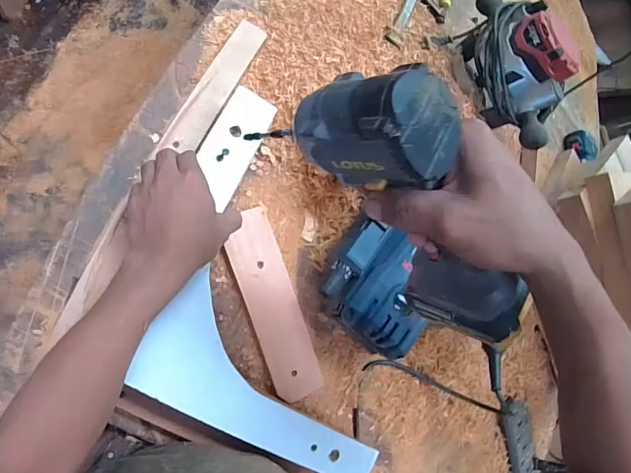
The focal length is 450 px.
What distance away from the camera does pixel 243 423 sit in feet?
1.381

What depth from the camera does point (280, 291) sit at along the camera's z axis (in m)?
0.518

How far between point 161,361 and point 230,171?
20.6cm

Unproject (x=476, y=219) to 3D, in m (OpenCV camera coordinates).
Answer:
(0.092, -0.012, 0.241)

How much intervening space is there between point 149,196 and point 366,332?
272 millimetres

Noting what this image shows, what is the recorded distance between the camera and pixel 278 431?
43.9 centimetres

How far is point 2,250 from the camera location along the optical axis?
1050mm

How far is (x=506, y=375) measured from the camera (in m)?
0.676

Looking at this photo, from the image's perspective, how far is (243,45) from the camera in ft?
1.821

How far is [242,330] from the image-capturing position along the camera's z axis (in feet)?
1.642

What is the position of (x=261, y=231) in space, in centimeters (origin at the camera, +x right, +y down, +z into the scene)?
(-6.3, -0.6, 52.5)

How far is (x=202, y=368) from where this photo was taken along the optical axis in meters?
0.411

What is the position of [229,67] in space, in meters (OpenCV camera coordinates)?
(-0.098, -0.219, 0.539)

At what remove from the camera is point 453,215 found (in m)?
0.245

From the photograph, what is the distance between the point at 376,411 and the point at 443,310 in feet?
0.939

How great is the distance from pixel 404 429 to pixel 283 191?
36.8 cm
